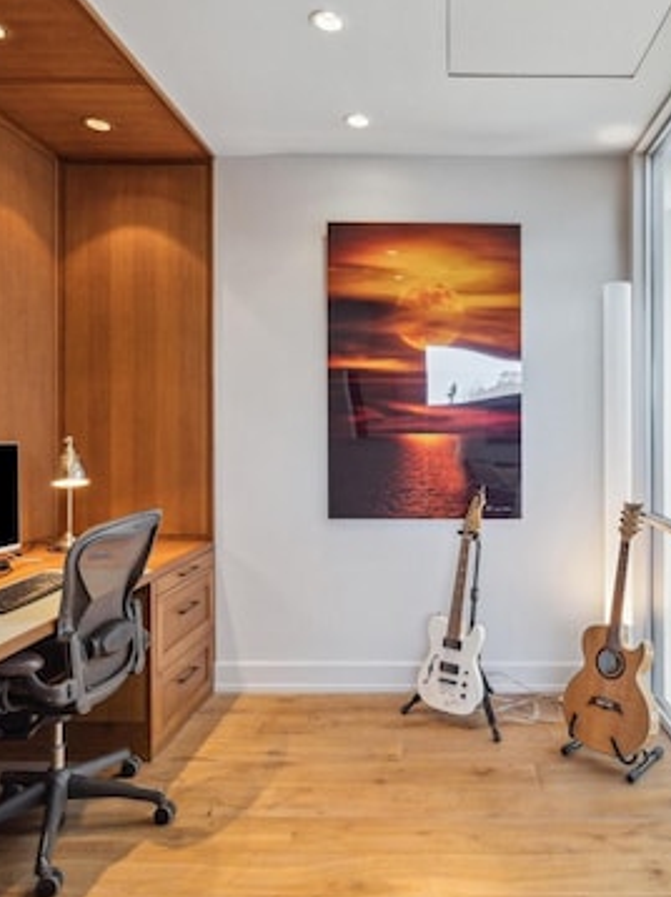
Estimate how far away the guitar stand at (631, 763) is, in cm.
238.9
